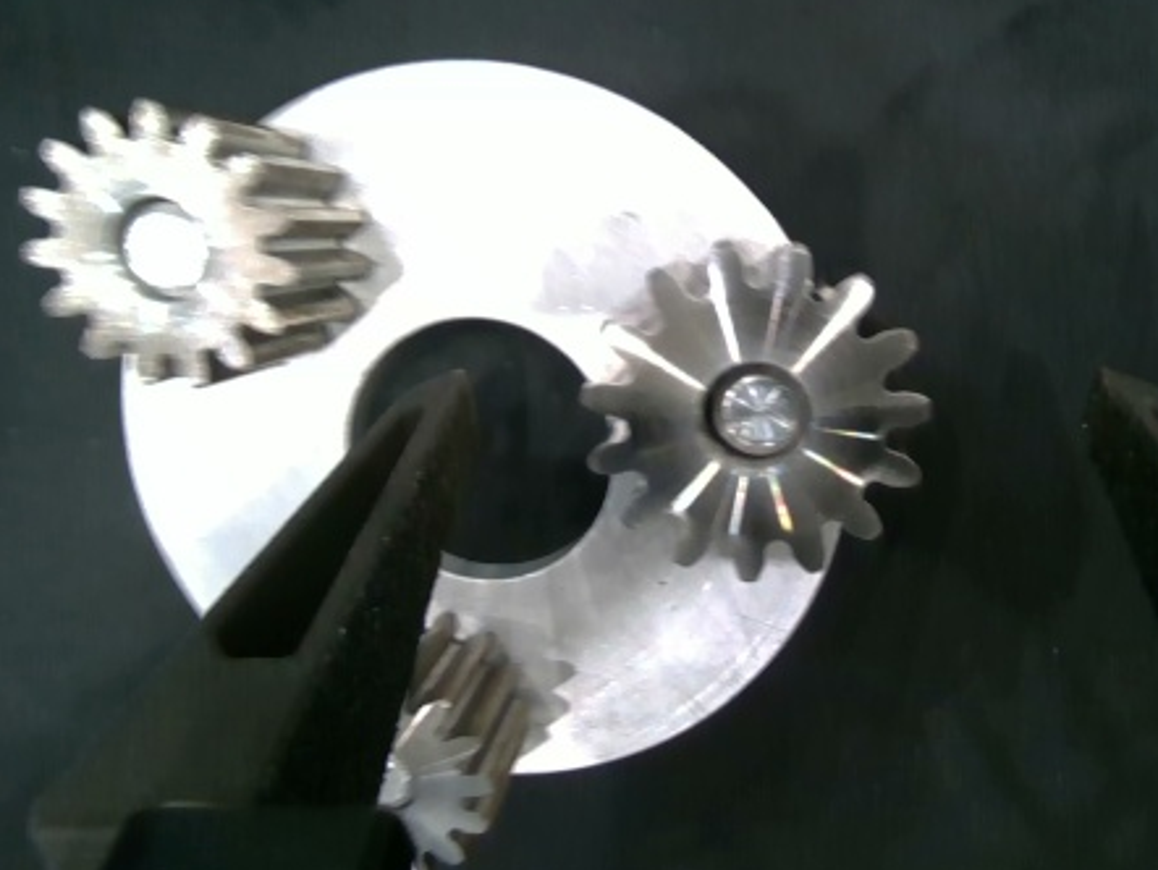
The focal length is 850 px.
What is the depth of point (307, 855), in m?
0.06
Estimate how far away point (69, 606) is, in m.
0.18
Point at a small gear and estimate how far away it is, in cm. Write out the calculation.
Position in the image: (203, 260)
Edges: (163, 379), (220, 121)
Apparent size = √((220 - 163)² + (379 - 121)²) = 264 px
True size ≈ 4.0 cm
Distance = focal length × true size / apparent size = 850 × 4.0 / 264 = 12.9 cm
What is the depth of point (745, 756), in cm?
17.8
